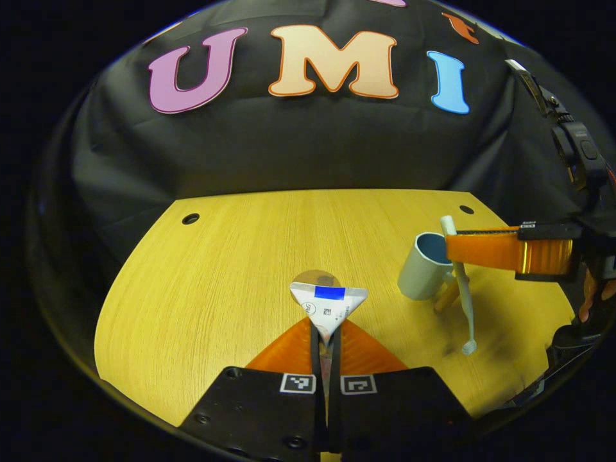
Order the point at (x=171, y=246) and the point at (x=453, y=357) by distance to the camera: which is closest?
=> point at (x=453, y=357)
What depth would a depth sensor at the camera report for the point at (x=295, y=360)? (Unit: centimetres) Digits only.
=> 8.5
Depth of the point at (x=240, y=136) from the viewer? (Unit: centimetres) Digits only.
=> 50.8
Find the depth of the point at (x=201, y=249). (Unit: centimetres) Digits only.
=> 44.4
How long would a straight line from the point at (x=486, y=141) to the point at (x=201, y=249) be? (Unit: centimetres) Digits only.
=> 107.1
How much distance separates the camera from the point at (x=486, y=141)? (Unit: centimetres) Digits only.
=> 51.0
